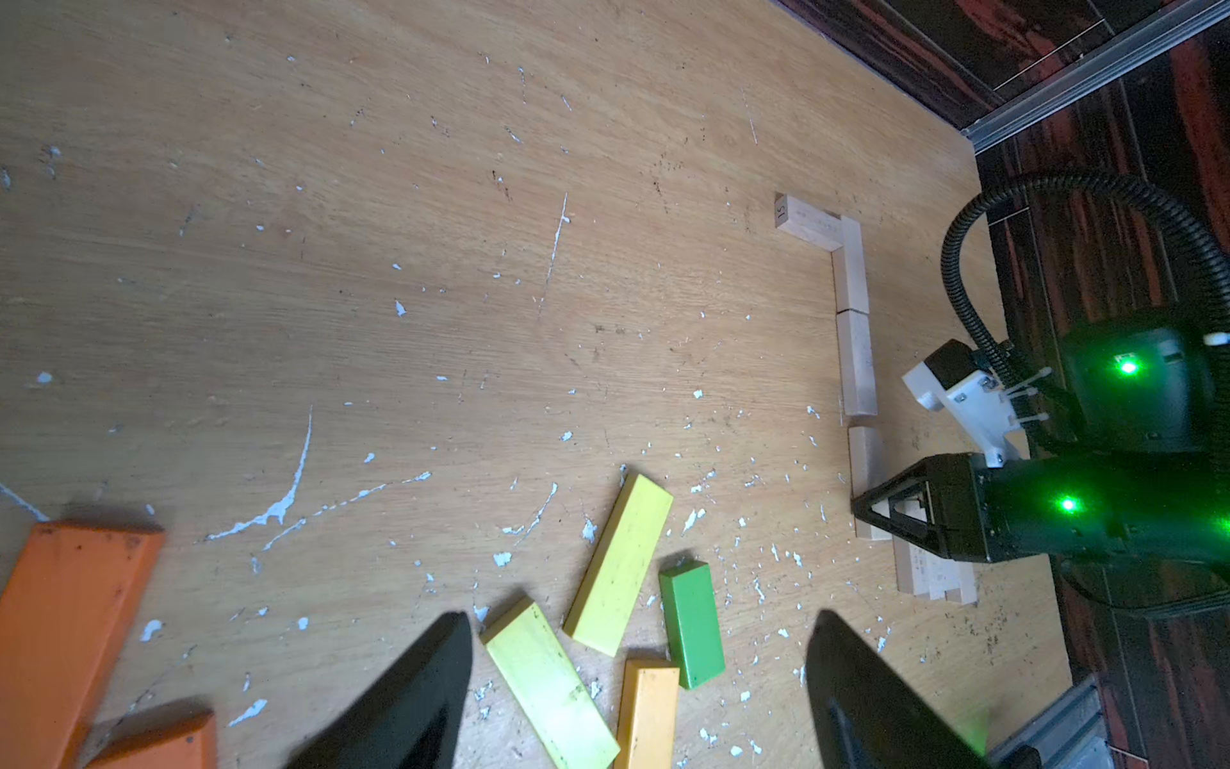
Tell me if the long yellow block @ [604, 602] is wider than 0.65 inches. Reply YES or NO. YES
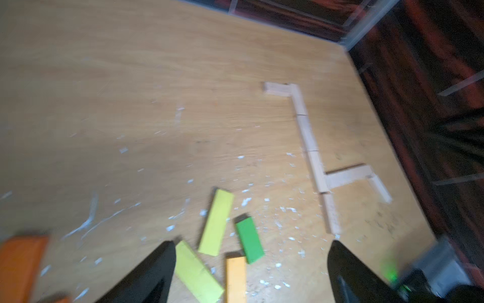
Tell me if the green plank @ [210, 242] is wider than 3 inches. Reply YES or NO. NO
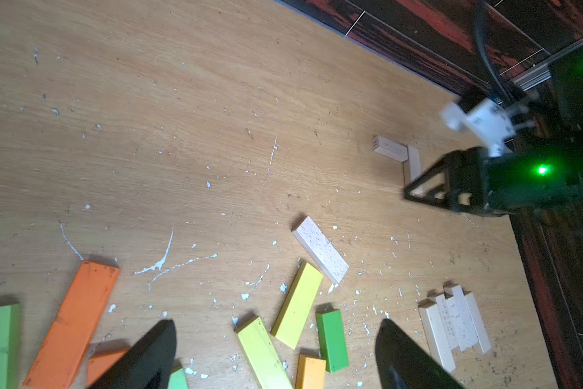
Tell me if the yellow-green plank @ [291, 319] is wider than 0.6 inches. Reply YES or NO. YES
